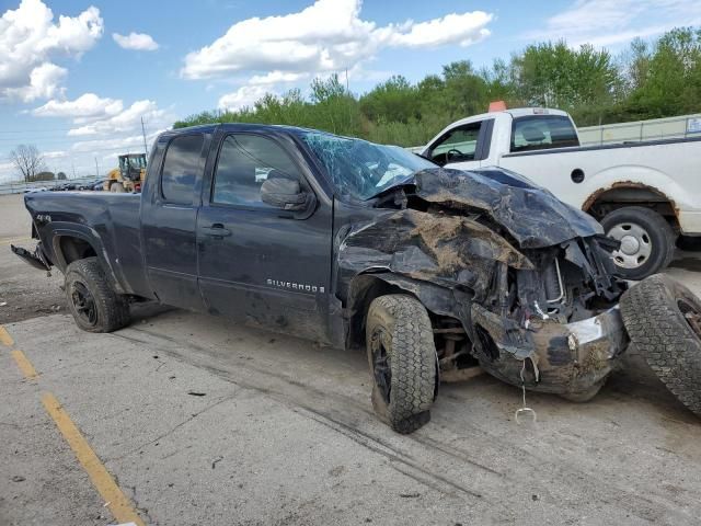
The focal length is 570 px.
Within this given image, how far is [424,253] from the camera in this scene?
3428 mm

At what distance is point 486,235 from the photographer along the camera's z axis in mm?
3299

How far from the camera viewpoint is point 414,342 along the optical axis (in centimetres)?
318

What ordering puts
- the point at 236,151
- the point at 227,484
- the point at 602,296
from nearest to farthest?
the point at 227,484
the point at 602,296
the point at 236,151

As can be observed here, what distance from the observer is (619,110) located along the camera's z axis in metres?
36.6

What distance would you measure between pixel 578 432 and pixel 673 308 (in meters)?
0.87

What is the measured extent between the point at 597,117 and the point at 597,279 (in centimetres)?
3663

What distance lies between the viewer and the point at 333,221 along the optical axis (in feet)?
12.5

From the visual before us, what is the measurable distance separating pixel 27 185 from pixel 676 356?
63.9 m

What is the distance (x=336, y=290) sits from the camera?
149 inches

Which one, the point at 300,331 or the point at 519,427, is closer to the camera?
the point at 519,427

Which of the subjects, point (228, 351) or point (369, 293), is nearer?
point (369, 293)

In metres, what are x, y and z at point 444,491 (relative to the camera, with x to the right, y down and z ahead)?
(0.46, 1.12, 2.80)

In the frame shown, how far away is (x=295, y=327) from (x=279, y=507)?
1.55 metres

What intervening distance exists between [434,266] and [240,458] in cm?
156

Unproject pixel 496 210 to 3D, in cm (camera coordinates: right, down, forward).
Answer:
(87, -31, 339)

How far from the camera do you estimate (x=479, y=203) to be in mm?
3453

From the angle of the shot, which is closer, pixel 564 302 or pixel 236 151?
pixel 564 302

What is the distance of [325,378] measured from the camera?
169 inches

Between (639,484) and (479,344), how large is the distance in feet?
3.44

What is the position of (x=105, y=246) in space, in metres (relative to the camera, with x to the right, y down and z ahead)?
(-2.30, -0.16, 5.36)

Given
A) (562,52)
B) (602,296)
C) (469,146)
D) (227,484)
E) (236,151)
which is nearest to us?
(227,484)

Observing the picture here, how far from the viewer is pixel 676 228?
6.34 metres
